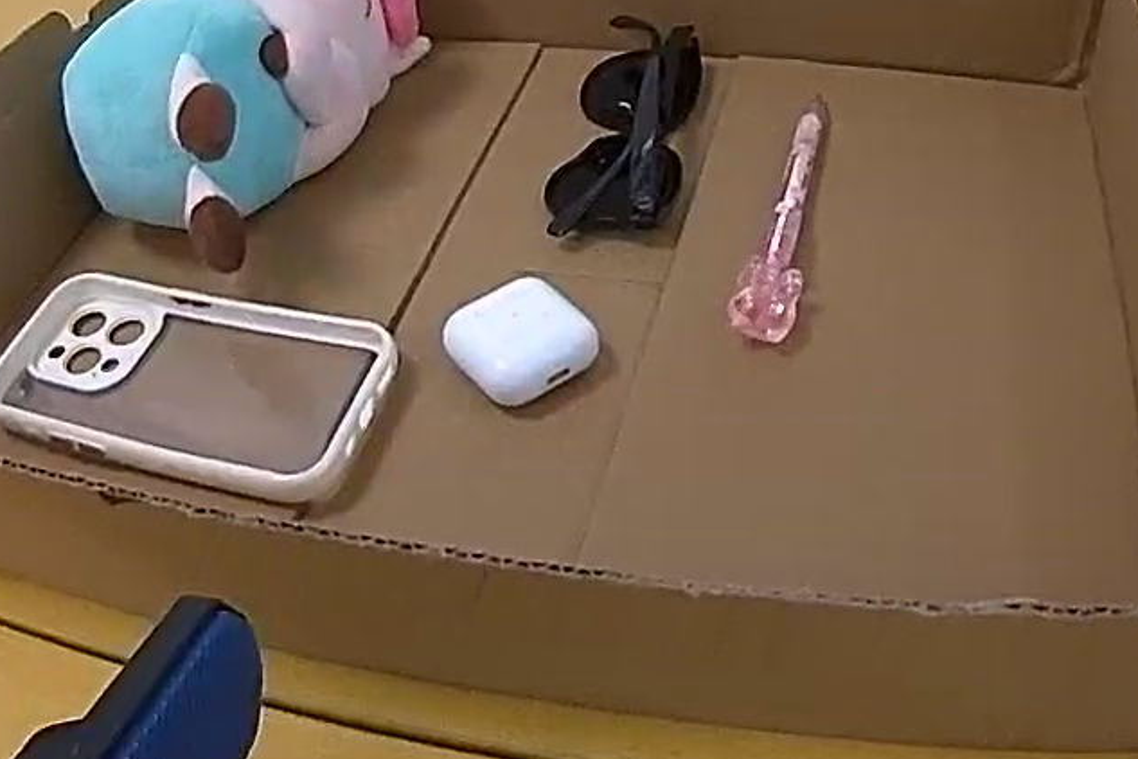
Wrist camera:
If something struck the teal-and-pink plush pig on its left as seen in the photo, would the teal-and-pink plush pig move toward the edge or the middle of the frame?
the middle
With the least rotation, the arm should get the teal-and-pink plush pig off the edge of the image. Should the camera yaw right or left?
right
